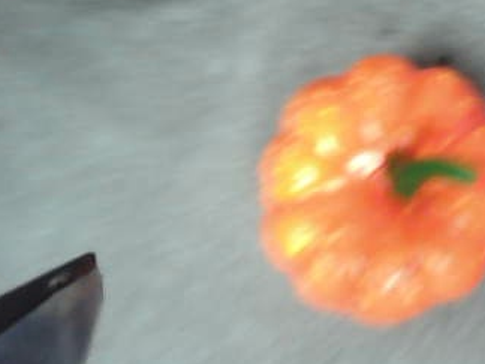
How big is the gap between the gripper tips and the pumpkin at 388,186?
6 cm
